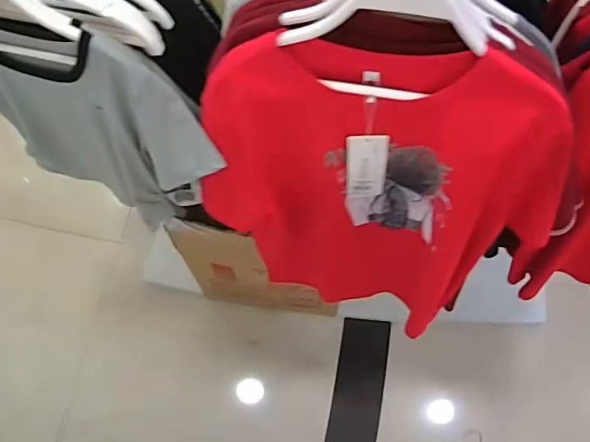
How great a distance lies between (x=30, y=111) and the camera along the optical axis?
67.2 centimetres

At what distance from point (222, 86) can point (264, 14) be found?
0.088 m

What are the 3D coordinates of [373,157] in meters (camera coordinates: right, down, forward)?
(0.091, -0.071, 0.591)

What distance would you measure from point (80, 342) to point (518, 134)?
139.2 centimetres

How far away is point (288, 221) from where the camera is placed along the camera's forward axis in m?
0.723

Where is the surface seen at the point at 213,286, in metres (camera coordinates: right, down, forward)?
(-0.212, 0.177, 1.354)

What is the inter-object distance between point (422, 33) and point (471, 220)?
0.233m

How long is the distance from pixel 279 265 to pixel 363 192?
0.260m

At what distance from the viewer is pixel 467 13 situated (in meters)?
0.427

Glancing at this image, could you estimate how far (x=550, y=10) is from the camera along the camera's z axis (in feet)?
2.023

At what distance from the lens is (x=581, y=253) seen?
76.8 centimetres

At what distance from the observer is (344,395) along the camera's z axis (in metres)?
1.421

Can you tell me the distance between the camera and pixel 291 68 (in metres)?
0.491

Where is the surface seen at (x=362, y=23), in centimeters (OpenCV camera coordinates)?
(7.0, -19.4, 48.6)

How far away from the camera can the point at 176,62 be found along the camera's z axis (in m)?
0.597

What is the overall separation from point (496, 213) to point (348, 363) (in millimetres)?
969

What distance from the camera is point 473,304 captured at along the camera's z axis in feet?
4.666
